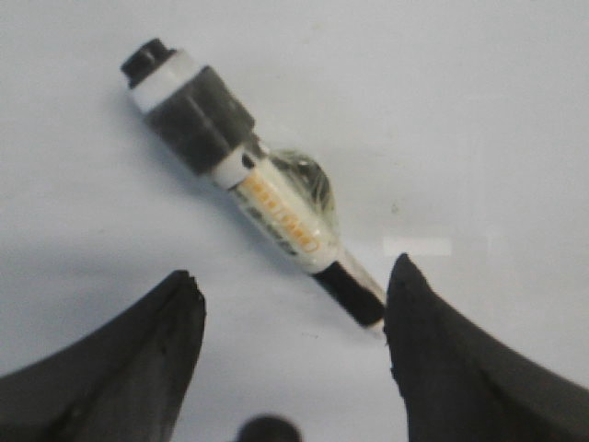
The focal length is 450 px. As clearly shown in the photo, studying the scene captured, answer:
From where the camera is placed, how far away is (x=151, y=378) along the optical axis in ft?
0.293

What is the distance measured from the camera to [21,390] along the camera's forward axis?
65 millimetres

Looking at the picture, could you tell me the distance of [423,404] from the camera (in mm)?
95

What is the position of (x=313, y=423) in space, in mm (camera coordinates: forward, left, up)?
(227, -9, -111)

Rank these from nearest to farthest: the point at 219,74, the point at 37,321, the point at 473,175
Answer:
1. the point at 219,74
2. the point at 473,175
3. the point at 37,321

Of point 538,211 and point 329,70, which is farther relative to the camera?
point 538,211

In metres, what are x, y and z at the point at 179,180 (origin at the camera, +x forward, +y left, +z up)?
(0.152, 0.039, 0.007)

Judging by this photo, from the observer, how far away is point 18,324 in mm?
184

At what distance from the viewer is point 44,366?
73 mm

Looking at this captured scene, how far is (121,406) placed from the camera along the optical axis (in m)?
0.076

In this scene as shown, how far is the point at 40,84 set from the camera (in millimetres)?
132

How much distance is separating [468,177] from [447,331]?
0.081 meters

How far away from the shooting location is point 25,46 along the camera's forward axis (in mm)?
127

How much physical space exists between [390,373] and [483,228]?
8.5cm

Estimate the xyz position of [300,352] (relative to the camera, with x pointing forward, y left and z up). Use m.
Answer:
(0.199, -0.002, -0.067)

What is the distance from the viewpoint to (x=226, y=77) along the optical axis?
0.134 m

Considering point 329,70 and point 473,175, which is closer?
point 329,70

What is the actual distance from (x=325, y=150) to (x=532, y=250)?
0.091m

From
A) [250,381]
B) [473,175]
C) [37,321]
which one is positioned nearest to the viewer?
[473,175]

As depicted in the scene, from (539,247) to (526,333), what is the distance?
0.048 meters

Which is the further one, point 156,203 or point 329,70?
point 156,203

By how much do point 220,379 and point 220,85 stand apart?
0.143 meters

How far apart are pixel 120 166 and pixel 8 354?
11.1cm
